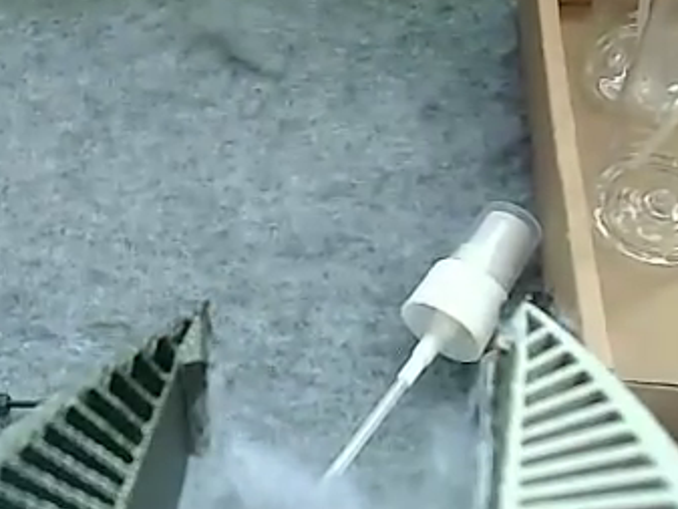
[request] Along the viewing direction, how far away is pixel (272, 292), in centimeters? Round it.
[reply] 26
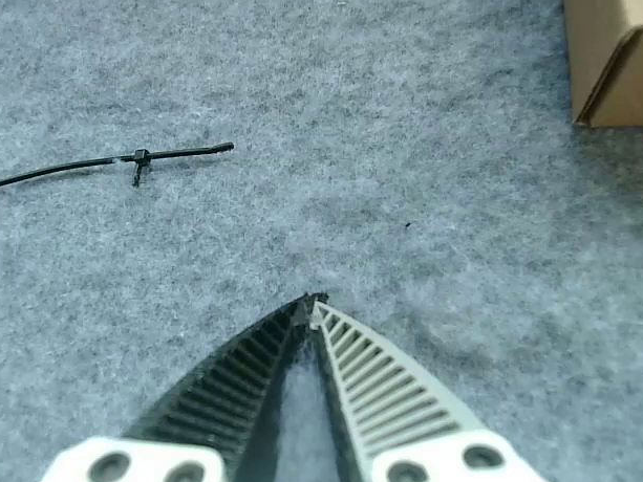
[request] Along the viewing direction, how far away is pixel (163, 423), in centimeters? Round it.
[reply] 8
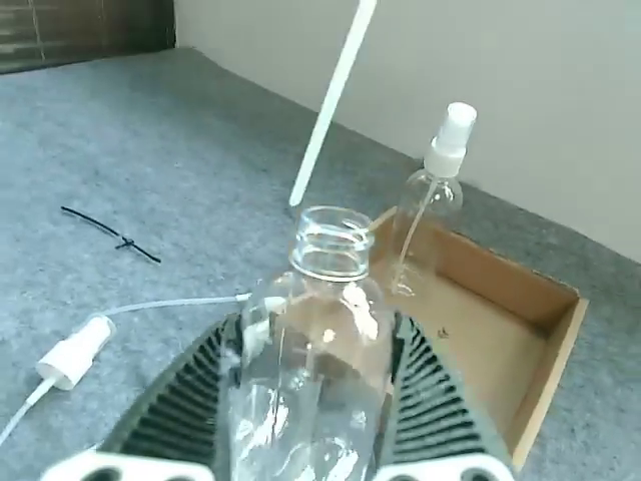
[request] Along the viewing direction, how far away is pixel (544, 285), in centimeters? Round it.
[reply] 32
